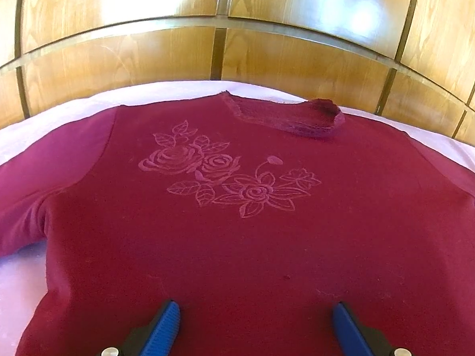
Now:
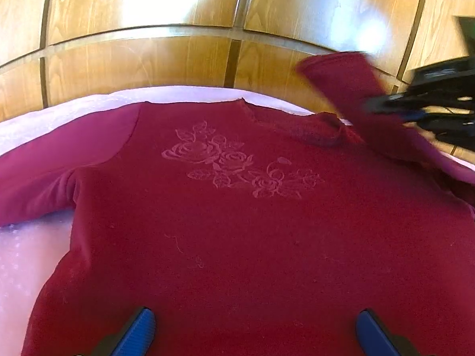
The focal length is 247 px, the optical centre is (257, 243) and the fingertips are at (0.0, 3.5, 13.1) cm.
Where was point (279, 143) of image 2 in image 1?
[268, 139]
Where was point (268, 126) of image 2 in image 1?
[255, 121]
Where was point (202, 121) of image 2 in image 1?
[182, 121]
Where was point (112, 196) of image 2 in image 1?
[84, 224]
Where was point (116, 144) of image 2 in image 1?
[90, 158]
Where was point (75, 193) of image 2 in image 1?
[46, 224]
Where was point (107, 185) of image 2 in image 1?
[79, 211]
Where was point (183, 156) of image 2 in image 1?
[163, 166]
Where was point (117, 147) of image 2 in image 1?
[91, 162]
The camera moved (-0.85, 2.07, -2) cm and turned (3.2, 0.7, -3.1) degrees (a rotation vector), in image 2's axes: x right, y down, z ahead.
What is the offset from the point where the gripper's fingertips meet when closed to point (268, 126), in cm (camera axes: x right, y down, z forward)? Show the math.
Match in image 1: (255, 121)
Lens distortion: significant, but it mostly cancels in the depth
Corrected for the turn = (255, 121) rotated by (-3.2, -0.7, 3.1) degrees = (258, 138)
Disparity in y = 138 - 126 = 12 px
Pixels from centre = 138 - 243 = -105 px
Depth = (focal length * move down - pixels from centre * move ahead) / disparity = (247 * 2.07 - (-105) * (-2)) / 12 = (511.29 - 210) / 12 = 301.29 / 12 = 25.1 cm
Right of the camera: about 1.2 cm
Down from the camera: about -12.9 cm
Offset = (right, down, depth) - fingertips = (1.2, -12.9, 25.1) - (0.0, 3.5, 13.1) = (1.2, -16.4, 12.0) cm
Would closing now pinch that exact spot? no
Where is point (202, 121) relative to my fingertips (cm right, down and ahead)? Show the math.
Match in image 1: (182, 121)
Lens distortion: too large to triangulate
Depth by eye: about 23.3 cm
Right of the camera: about -5.8 cm
Down from the camera: about -12.8 cm
Offset = (right, down, depth) - fingertips = (-5.8, -12.8, 23.3) - (0.0, 3.5, 13.1) = (-5.8, -16.3, 10.2) cm
Would closing now pinch that exact spot? no
